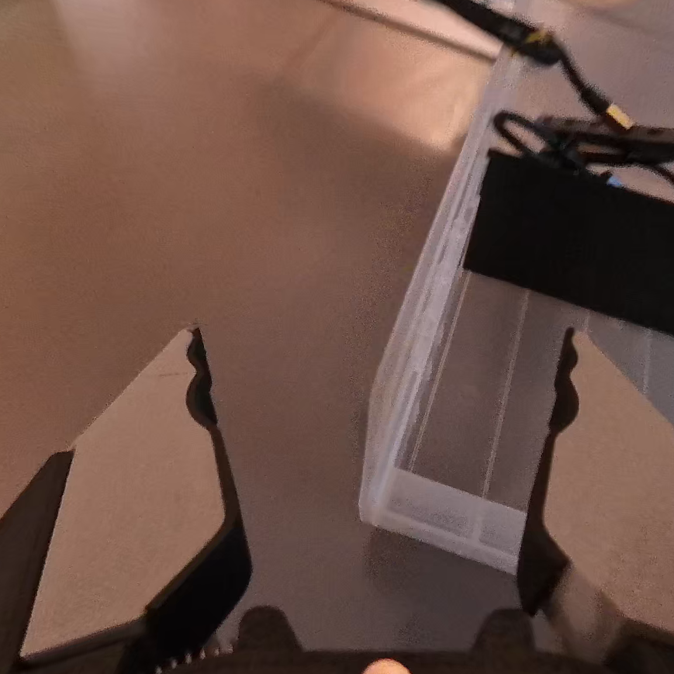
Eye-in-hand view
[INFO] estimated 3D distance, pixel x=283, y=142 to the slim dark bar located at x=631, y=136 (mm): 205
[INFO] viewer distance to the slim dark bar located at x=631, y=136 (mm): 221
[INFO] nearer of pixel x=283, y=142 and pixel x=633, y=293: pixel x=633, y=293
[INFO] lens-to-pixel x=321, y=455 distance (mm): 209
[INFO] pixel x=435, y=11 camera distance (mm): 410
[INFO] less depth (pixel x=354, y=608 vs pixel x=342, y=439): pixel x=354, y=608
